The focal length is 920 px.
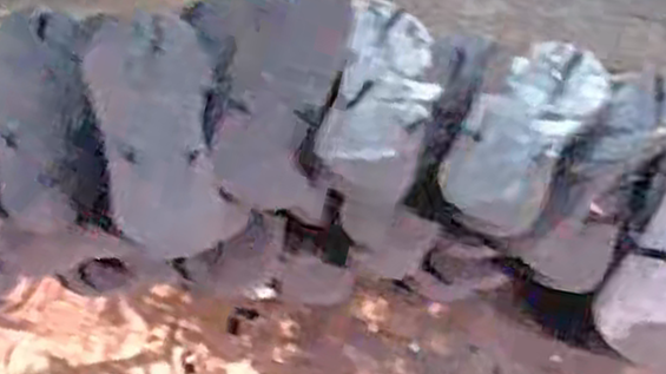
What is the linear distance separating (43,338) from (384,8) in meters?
0.38

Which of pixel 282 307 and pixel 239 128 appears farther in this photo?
pixel 282 307

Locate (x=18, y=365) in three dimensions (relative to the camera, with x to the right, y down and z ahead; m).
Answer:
(-0.250, 0.141, 0.723)

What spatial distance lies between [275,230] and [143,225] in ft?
0.49

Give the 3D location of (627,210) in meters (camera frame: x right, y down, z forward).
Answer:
(0.213, 0.017, 0.678)

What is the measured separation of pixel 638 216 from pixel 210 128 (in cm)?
31.5

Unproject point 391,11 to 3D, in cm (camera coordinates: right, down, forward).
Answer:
(4.7, -14.2, 74.7)

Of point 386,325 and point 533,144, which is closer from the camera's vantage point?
point 533,144

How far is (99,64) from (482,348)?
353 mm

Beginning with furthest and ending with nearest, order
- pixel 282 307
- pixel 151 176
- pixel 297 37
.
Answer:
pixel 282 307 > pixel 297 37 > pixel 151 176

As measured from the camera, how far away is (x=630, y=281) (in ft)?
2.14

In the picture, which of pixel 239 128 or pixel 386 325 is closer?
pixel 239 128

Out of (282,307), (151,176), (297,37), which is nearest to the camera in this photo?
(151,176)

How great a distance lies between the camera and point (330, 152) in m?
0.60

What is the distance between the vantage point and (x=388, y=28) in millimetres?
735

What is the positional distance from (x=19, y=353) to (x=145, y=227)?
0.712 ft

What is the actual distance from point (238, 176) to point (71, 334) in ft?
0.74

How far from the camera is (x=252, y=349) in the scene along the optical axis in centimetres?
72.8

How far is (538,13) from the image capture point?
1.02 m

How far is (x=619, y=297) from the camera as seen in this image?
2.137ft

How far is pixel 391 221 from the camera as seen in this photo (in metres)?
0.64

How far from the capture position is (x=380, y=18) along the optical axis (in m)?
0.74

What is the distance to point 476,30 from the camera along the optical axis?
3.235 feet
